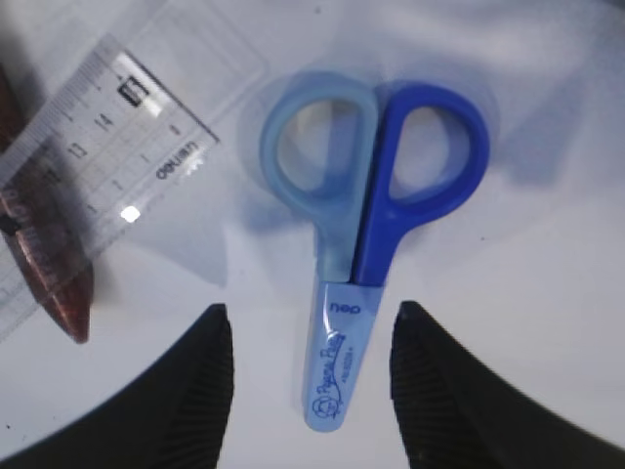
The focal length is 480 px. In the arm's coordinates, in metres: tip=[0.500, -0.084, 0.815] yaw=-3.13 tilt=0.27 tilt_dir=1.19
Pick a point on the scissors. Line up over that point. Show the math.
Scissors: at (363, 235)
Going straight down, the gripper lands at: (313, 277)
Error right in the image ≈ 0.012 m
Error up in the image ≈ 0.015 m
Image right, in the arm's axes = (cos(yaw), sin(yaw)) = (cos(-3.13), sin(-3.13)) = (-1.000, -0.012)
Image up, in the arm's axes = (-sin(yaw), cos(yaw)) = (0.012, -1.000)
Move = error right · image right + error up · image up = 0.012 · (-1.000, -0.012) + 0.015 · (0.012, -1.000) = (-0.012, -0.015) m
Target = tip + move = (0.500, -0.084) + (-0.012, -0.015) = (0.488, -0.099) m
Distance to move = √((-0.012)² + (-0.015)²) = 0.019 m
Lined up before the move (within 0.02 m)? 0.019 < 0.02, so yes
